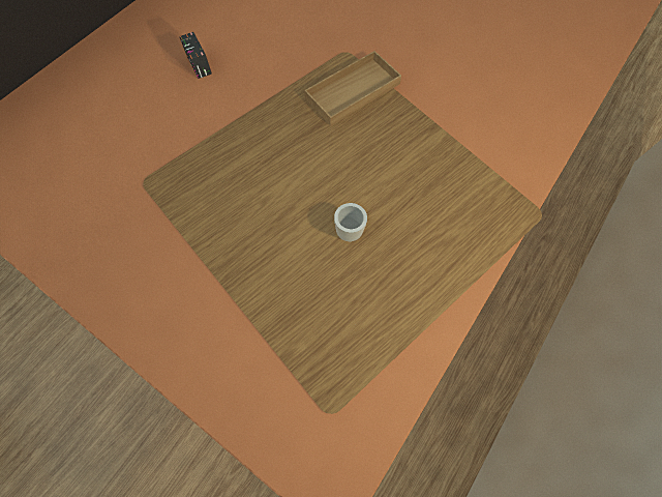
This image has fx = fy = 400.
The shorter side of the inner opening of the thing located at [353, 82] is 6.7 centimeters.
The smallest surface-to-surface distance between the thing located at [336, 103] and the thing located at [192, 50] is 17.4 centimeters.
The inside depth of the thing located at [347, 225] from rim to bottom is 3.3 centimeters.
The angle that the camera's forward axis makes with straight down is 23°.
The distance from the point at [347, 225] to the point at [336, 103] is 23.0 centimeters.
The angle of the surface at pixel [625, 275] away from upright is 0°.
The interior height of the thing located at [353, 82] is 1.7 centimeters.
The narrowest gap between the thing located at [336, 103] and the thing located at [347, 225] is 16.8 centimeters.
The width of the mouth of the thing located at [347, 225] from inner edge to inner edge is 3.6 centimeters.
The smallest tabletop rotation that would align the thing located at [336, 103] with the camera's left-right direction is 37°.
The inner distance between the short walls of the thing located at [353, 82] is 14.6 centimeters.
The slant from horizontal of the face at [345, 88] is 0°.
